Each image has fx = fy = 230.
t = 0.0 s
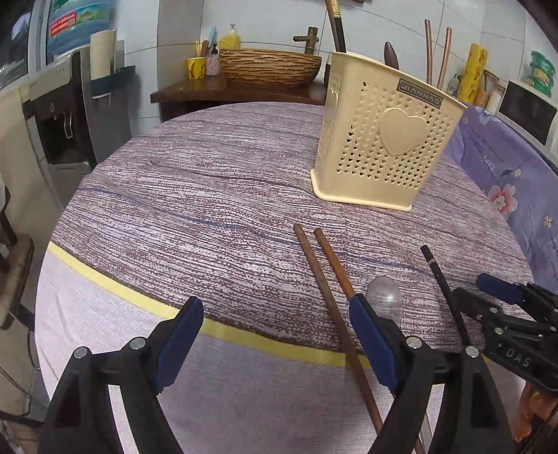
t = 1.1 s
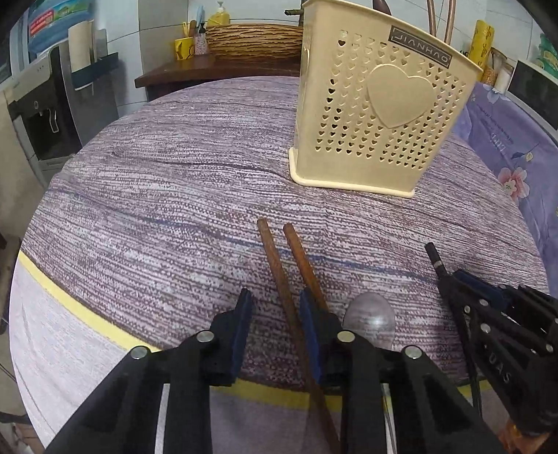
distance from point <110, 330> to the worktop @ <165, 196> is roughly 0.116 m
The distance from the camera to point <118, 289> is 0.118 m.
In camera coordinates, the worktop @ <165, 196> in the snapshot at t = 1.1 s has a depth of 0.172 m.
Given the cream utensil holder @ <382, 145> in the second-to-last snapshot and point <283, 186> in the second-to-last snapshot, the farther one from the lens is point <283, 186> in the second-to-last snapshot.
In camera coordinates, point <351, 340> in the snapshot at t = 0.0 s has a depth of 0.134 m.
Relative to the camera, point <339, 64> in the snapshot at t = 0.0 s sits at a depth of 0.154 m.
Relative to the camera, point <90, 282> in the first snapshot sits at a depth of 0.135 m.
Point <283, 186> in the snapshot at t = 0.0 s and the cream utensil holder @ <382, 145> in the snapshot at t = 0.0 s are 0.114 m apart.
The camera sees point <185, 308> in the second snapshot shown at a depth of 0.119 m.
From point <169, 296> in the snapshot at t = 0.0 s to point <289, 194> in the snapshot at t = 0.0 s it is 0.155 m.
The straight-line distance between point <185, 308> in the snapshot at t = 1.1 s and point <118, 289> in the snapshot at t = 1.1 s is 0.053 m.
